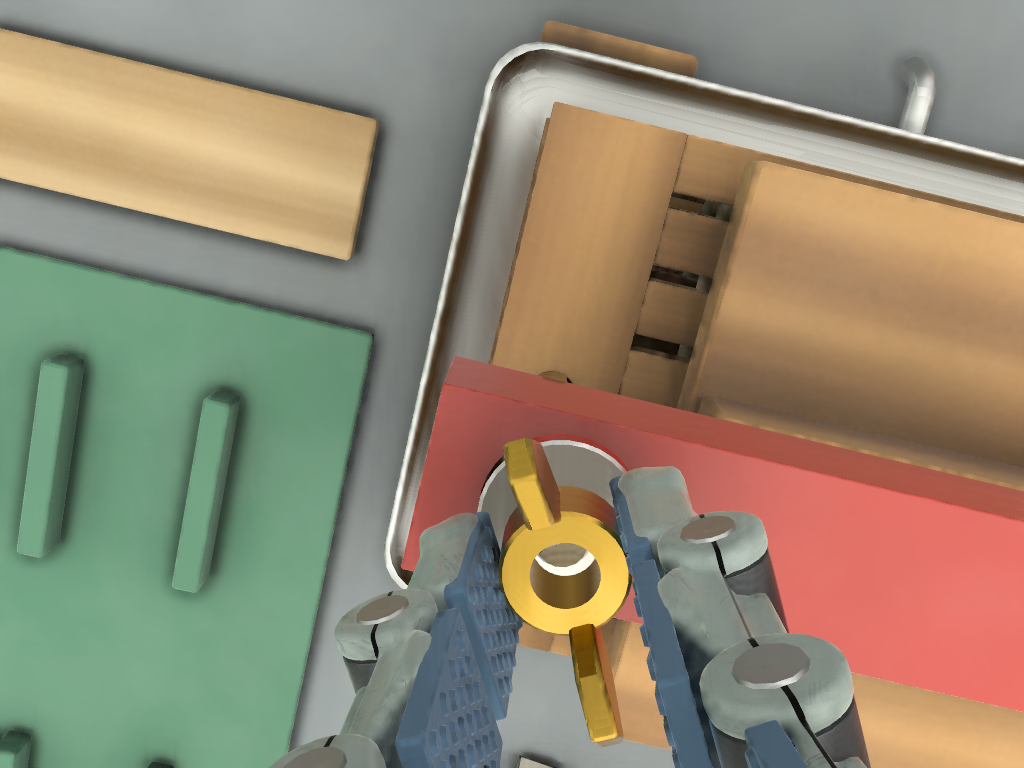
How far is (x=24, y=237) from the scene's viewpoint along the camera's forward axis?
42.9 cm

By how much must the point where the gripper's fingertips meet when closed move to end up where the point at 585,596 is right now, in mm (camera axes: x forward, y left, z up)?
(13, -4, -2)

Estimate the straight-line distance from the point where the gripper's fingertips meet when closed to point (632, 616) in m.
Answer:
0.05

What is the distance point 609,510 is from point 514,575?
22mm

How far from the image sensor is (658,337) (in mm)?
299

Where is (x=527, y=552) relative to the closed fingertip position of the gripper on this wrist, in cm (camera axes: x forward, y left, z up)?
(0.9, 0.6, 0.7)

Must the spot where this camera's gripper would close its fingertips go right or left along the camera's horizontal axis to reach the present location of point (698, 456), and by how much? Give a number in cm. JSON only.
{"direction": "right", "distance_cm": 3.0}

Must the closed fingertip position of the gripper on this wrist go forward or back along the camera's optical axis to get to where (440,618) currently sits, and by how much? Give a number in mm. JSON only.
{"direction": "back", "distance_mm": 22}

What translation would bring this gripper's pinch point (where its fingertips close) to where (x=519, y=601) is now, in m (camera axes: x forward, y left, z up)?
(0.011, 0.008, -0.003)

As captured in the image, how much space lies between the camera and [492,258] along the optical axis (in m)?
0.38

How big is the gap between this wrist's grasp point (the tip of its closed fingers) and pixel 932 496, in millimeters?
90

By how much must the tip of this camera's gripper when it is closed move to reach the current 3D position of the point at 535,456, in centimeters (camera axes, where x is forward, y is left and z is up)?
(-0.7, 0.5, 2.5)

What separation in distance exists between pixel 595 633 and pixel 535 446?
0.04 meters

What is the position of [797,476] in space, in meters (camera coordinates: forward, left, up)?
(0.204, -0.059, -0.019)

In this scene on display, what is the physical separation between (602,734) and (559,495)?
0.137ft

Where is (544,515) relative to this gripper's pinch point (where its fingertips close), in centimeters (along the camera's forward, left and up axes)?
(-0.6, 0.4, 1.5)

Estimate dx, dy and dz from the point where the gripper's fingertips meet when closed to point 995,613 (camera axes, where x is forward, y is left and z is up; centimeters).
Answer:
(4.4, -9.4, -1.2)

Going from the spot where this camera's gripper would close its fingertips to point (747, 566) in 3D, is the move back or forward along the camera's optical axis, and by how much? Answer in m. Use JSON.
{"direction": "back", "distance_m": 0.027}

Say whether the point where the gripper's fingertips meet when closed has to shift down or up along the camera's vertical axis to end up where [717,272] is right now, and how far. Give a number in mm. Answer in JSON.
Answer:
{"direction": "up", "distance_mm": 66}

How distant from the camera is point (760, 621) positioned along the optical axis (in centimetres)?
13.0
